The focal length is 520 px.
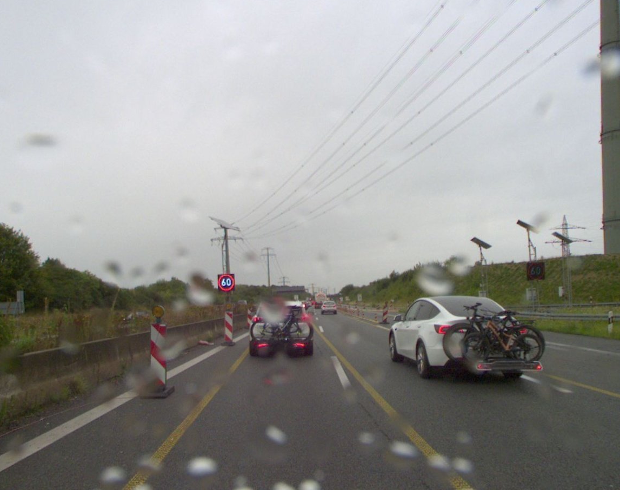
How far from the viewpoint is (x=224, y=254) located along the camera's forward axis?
3481 cm

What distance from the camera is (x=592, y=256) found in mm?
64524

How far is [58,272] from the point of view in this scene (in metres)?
69.7

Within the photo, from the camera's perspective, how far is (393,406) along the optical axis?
7465mm

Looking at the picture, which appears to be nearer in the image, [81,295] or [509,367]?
[509,367]

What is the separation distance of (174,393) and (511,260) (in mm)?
75314

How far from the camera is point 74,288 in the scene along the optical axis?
69.7 m

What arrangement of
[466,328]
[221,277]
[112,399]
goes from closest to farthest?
1. [112,399]
2. [466,328]
3. [221,277]

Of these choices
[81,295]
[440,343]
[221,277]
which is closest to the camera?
[440,343]

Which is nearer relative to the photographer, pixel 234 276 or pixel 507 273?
pixel 234 276

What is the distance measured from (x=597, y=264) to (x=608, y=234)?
53.5 ft

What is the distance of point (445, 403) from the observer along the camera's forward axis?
25.1ft

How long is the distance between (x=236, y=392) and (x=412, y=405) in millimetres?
2907

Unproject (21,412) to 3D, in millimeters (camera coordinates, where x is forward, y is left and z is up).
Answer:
(6624, 3942, -2243)

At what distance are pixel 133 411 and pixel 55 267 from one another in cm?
7105

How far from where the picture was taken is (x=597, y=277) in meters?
60.3

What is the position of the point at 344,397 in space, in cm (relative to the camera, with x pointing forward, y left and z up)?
(807, -50, -236)

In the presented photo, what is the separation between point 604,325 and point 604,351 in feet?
33.3

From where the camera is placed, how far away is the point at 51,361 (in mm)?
7935

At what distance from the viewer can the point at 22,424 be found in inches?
247

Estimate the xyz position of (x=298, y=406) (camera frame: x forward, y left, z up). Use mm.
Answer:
(7300, 193, -2279)

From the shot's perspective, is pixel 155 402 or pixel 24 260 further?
pixel 24 260

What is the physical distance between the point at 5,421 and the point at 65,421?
0.73 meters
